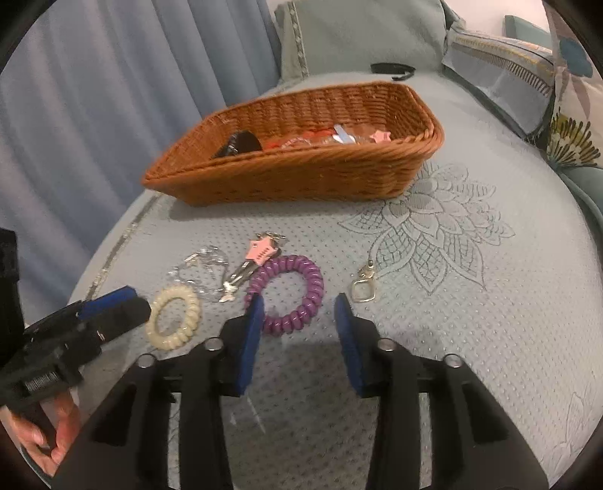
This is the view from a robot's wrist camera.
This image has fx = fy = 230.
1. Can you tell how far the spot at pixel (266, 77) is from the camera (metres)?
0.845 m, roughly.
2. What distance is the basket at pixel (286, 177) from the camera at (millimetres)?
Roughly 170 mm.
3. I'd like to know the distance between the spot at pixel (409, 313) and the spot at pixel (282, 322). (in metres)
They're about 0.074 m apart.
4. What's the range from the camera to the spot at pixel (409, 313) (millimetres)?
Maybe 119 mm.
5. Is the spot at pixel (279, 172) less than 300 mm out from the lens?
Yes
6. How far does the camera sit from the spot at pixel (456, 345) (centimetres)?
The camera is 9.8 cm from the spot at pixel (456, 345).
